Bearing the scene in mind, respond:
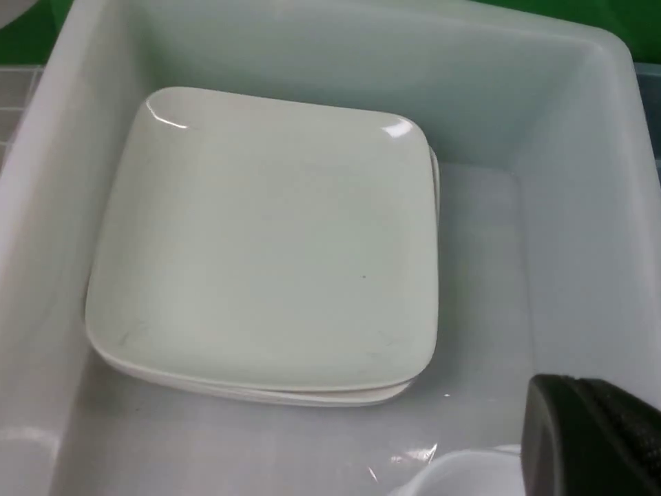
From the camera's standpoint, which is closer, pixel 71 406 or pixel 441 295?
pixel 71 406

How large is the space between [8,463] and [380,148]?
13.32 inches

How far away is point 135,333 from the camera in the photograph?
407 mm

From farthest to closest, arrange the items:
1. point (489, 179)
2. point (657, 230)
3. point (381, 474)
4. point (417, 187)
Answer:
point (489, 179) → point (417, 187) → point (381, 474) → point (657, 230)

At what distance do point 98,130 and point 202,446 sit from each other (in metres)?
0.226

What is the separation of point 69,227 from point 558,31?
1.233 feet

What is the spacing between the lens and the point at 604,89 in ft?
1.499

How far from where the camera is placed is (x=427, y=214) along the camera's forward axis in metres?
0.483

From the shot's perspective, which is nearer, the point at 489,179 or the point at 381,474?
the point at 381,474

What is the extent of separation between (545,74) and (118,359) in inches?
14.96

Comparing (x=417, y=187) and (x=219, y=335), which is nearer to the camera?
(x=219, y=335)

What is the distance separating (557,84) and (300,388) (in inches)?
12.32

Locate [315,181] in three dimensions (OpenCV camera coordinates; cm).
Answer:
(-1.2, -5.3, 49.8)

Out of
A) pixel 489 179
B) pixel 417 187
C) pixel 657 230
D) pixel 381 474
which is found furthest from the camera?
pixel 489 179

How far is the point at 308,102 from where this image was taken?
533mm

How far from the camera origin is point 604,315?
41.1 cm

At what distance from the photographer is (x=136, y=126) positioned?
48.2cm

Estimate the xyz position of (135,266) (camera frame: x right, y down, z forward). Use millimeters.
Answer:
(-135, 13, 436)

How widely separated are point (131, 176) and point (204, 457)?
20.9cm

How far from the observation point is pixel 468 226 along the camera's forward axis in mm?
549

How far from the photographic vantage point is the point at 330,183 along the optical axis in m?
0.498

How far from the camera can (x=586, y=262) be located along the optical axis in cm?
44.2

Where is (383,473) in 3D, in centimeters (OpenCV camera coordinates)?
(3.7, 15.8, 43.4)
